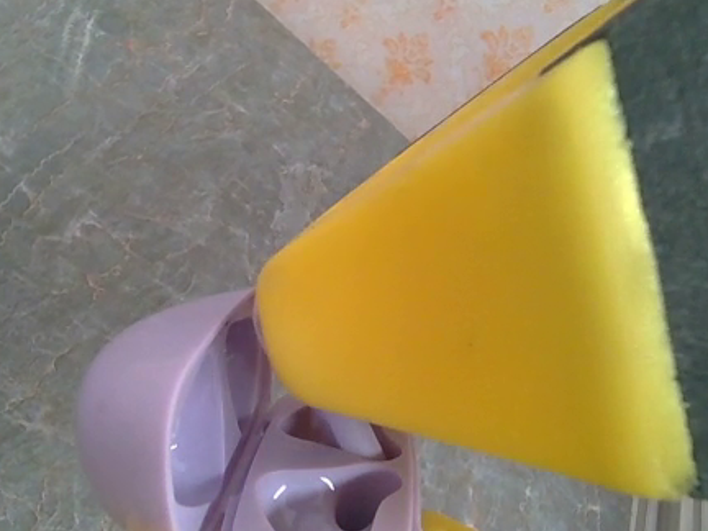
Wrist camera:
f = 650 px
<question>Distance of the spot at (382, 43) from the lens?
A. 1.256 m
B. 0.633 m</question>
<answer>B</answer>
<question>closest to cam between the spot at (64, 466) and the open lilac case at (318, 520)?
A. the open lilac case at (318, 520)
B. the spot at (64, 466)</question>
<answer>A</answer>
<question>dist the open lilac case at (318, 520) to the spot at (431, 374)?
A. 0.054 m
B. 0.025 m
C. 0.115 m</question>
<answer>B</answer>
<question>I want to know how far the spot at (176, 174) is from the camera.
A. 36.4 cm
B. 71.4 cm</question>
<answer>A</answer>
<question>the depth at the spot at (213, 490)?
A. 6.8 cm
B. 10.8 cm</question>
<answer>A</answer>
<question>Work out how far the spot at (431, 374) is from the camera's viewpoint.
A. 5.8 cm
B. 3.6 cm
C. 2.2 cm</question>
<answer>A</answer>
